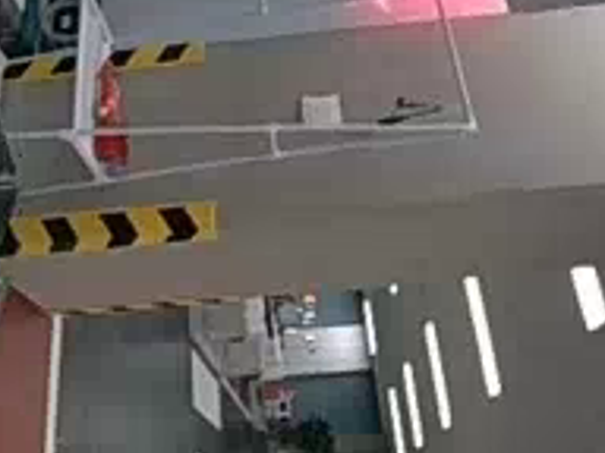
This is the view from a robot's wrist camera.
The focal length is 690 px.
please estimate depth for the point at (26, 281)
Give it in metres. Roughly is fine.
2.4m
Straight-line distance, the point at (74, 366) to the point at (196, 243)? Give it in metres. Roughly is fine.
1.4m
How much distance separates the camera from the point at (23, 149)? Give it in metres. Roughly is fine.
2.1m
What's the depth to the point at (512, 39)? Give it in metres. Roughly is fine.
2.3m
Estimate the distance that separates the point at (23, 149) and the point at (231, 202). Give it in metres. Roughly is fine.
0.7m
